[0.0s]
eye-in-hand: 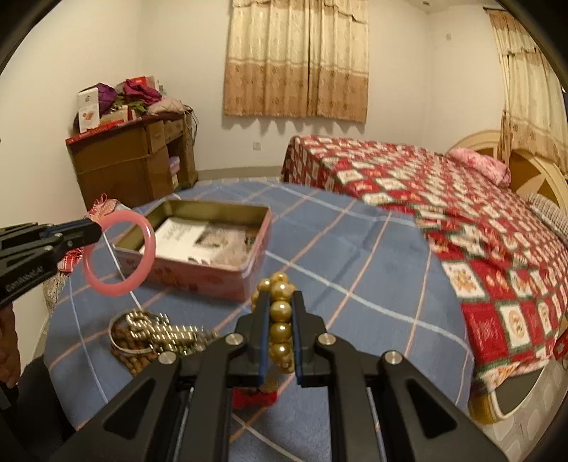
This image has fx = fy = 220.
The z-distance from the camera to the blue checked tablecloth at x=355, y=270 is 11.1 inches.
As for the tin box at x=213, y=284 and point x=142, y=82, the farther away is point x=142, y=82.
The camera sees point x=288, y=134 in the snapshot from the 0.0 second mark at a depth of 83.9 inches.
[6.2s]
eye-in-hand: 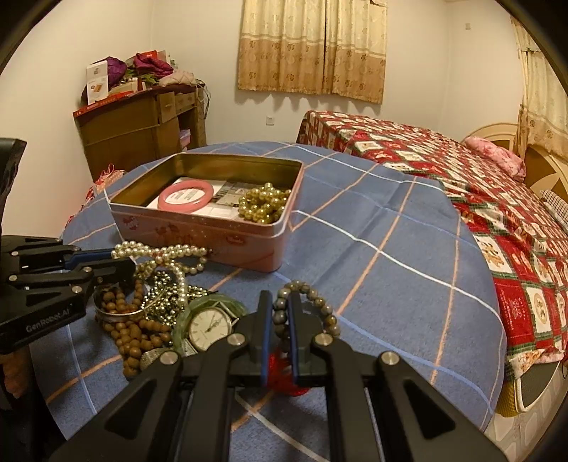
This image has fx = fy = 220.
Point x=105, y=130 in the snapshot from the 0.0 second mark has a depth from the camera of 30.6 inches.
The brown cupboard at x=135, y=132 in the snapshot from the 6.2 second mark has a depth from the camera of 35.0 inches.
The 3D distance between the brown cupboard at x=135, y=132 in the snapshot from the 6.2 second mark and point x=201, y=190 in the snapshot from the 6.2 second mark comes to 41.0 inches.
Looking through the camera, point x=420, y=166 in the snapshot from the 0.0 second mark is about 35.6 inches away.
